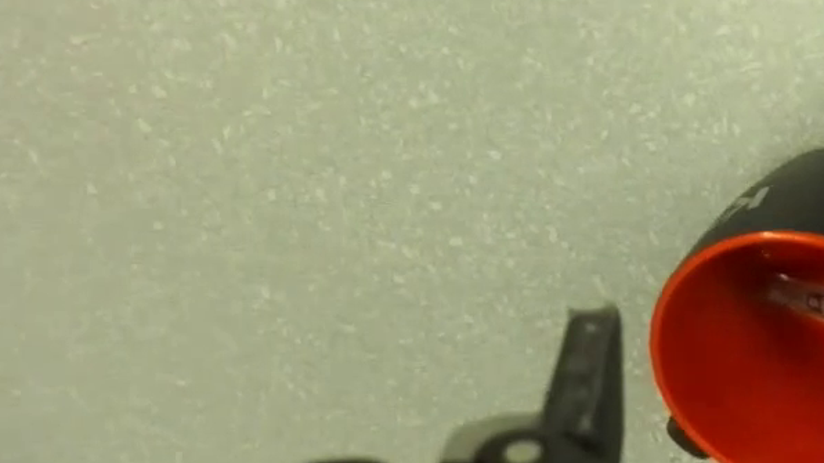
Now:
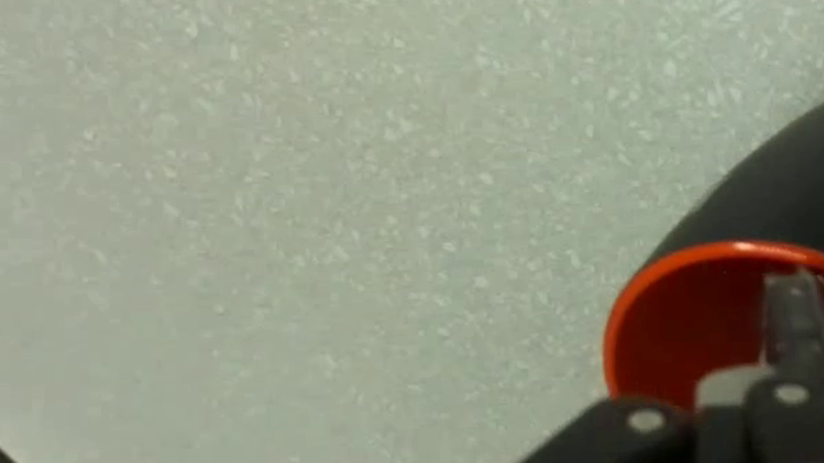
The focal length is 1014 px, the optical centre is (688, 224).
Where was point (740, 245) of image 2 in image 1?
[800, 236]
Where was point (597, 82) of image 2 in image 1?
[625, 97]
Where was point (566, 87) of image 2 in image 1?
[595, 96]
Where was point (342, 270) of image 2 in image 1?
[314, 210]
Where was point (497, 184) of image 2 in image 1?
[503, 161]
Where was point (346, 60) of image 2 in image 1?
[396, 32]
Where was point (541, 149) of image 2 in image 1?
[555, 141]
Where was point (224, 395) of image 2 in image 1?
[123, 311]
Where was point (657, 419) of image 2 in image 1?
on the gripper
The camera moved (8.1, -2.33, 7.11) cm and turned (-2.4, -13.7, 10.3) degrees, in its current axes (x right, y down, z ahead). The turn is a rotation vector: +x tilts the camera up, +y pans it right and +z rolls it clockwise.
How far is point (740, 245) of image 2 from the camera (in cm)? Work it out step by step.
Same point in image 1: (800, 236)
Lens distortion: small
Corrected for the turn = (800, 236) rotated by (2.4, 13.7, -10.3) degrees = (1052, 149)
Parallax in x = 1052 − 740 = 312 px
Pixels from centre = 1052 − 688 = 364 px
Depth = (focal length × move right − pixels from centre × move ahead) / parallax = (1014 × 8.1 − 364 × 7.11) / 312 = (8213.4 − 2588.04) / 312 = 5625.36 / 312 = 18.0 cm
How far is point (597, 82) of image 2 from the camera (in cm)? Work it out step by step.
Same point in image 1: (625, 97)
Lens distortion: small
Corrected for the turn = (625, 97) rotated by (2.4, 13.7, -10.3) degrees = (842, 43)
Parallax in x = 842 − 597 = 245 px
Pixels from centre = 842 − 688 = 154 px
Depth = (focal length × move right − pixels from centre × move ahead) / parallax = (1014 × 8.1 − 154 × 7.11) / 245 = (8213.4 − 1094.94) / 245 = 7118.46 / 245 = 29.1 cm
